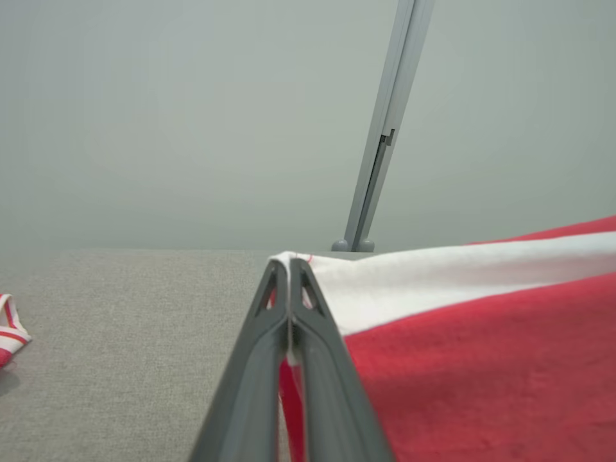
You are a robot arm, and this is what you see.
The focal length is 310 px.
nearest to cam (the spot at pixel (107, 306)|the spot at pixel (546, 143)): the spot at pixel (107, 306)
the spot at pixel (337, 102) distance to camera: 61 centimeters
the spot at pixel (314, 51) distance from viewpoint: 57 centimeters
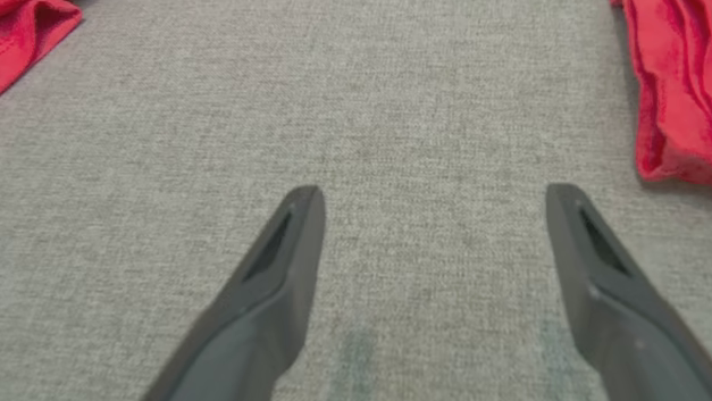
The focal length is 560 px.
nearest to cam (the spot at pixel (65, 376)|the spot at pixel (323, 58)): the spot at pixel (65, 376)
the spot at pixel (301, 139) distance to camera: 18 centimeters
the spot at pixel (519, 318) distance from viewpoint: 13 centimeters
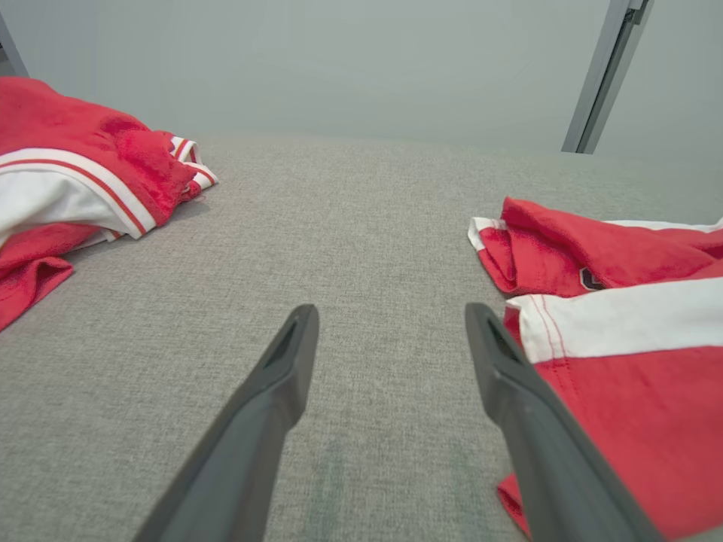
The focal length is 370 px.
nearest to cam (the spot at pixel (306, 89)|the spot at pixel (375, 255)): the spot at pixel (375, 255)
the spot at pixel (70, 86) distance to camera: 69 centimeters
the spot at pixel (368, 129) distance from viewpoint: 67 centimeters
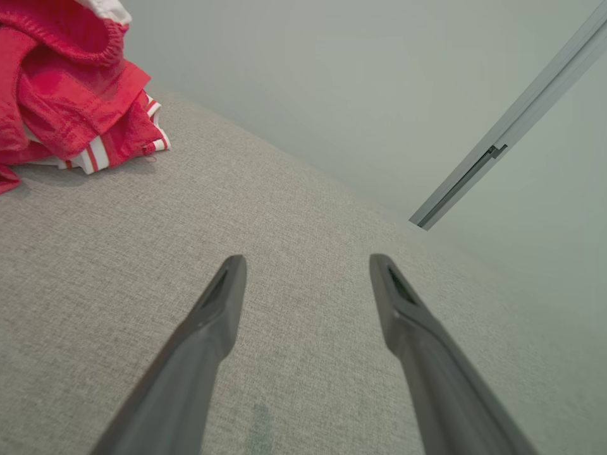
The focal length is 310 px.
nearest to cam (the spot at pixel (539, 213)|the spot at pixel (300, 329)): the spot at pixel (300, 329)
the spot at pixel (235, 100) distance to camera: 66 centimeters
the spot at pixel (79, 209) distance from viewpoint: 20 centimeters
